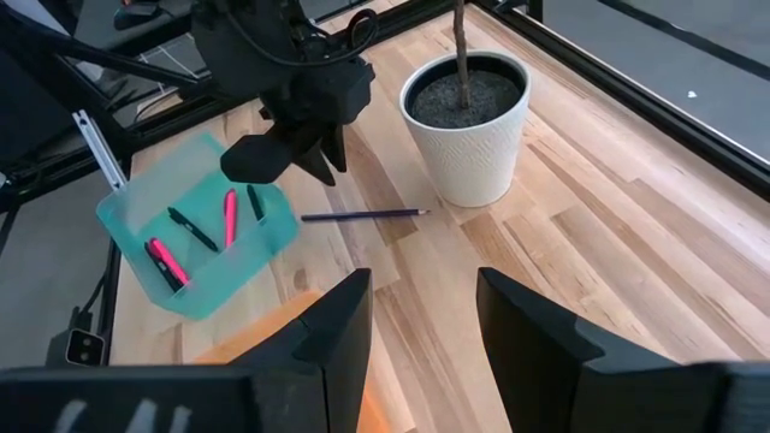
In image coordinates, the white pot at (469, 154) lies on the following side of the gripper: right.
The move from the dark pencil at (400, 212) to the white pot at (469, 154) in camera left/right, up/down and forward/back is 6.6cm to the right, 5.5cm up and 11.0cm back.
